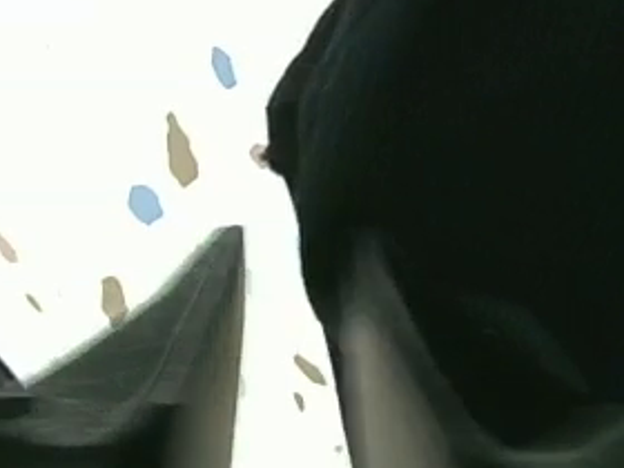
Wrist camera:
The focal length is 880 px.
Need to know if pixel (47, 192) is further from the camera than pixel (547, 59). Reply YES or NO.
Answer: YES
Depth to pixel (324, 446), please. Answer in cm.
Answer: 22.0
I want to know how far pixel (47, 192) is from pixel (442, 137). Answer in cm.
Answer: 16.4
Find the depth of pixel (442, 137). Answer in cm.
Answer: 12.9
